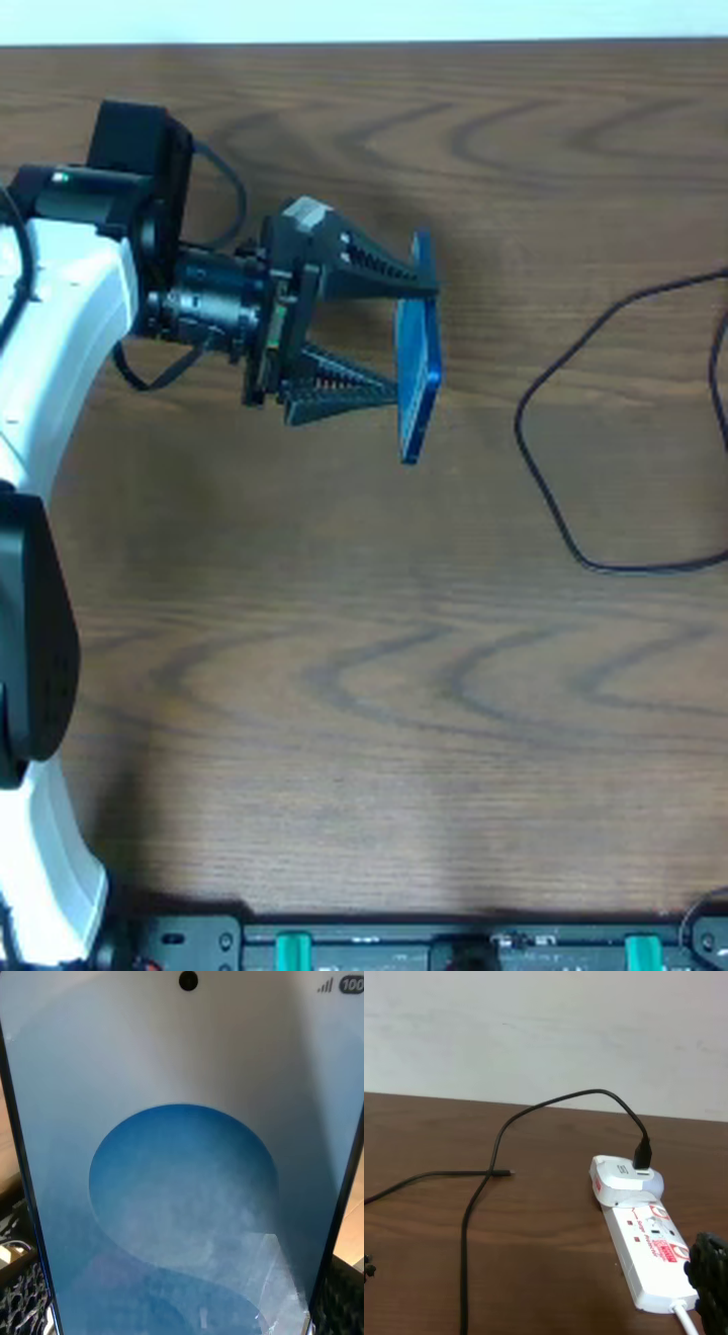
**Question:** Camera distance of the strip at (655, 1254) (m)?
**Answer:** 0.292

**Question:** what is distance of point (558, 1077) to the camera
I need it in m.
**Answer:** 0.588

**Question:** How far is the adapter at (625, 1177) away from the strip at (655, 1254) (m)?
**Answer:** 0.083

